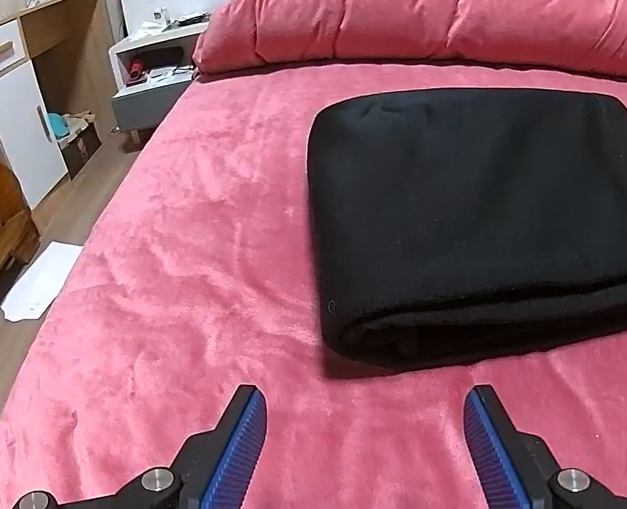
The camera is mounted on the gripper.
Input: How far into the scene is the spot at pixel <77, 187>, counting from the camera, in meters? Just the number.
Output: 1.568
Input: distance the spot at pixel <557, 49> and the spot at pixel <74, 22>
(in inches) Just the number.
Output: 82.2
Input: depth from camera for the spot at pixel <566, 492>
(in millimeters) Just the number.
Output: 63
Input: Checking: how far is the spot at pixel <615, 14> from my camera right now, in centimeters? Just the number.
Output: 55.0
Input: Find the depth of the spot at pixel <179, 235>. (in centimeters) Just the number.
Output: 37.8
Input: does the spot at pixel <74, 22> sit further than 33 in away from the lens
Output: Yes
